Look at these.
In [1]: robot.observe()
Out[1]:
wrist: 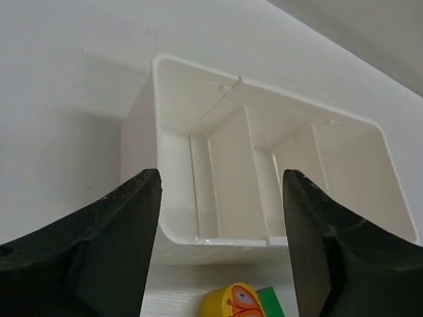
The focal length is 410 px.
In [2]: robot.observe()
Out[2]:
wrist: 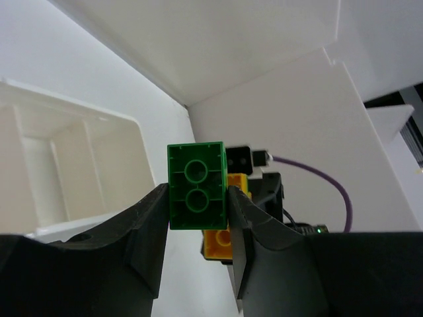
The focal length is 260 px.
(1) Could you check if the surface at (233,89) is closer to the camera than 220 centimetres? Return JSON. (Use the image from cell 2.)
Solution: {"answer": true}
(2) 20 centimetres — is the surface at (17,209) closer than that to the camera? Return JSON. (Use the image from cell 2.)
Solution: {"answer": false}
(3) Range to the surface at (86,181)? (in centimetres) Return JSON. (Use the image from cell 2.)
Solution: {"answer_cm": 32.7}
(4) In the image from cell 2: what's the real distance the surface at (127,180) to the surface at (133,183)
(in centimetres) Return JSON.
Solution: {"answer_cm": 1.3}
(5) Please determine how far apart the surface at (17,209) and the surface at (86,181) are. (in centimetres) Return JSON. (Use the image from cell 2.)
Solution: {"answer_cm": 8.8}
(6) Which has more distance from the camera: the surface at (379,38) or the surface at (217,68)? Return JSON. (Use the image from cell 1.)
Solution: {"answer": "surface at (379,38)"}
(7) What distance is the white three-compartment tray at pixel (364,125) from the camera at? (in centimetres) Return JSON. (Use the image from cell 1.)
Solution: {"answer_cm": 42.7}
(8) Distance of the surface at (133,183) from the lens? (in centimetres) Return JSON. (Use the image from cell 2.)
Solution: {"answer_cm": 39.9}
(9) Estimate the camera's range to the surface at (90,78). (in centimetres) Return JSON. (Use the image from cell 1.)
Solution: {"answer_cm": 36.7}
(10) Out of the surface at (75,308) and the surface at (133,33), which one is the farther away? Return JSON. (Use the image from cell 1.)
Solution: {"answer": "surface at (133,33)"}
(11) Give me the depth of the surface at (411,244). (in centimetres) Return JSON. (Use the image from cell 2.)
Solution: {"answer_cm": 3.3}
